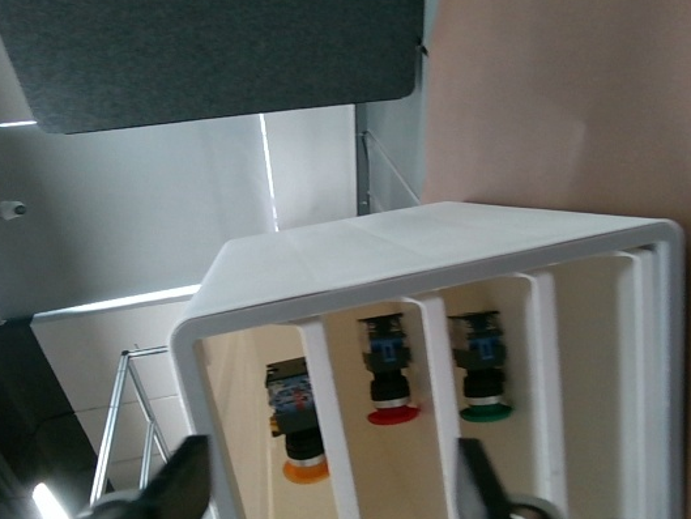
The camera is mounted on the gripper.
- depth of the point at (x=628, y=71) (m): 0.32
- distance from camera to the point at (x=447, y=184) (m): 0.65
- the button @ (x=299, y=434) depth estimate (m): 0.33
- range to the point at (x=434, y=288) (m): 0.26
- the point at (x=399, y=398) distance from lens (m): 0.36
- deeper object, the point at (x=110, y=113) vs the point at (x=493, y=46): point at (x=110, y=113)
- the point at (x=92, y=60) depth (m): 2.42
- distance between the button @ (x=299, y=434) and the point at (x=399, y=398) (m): 0.08
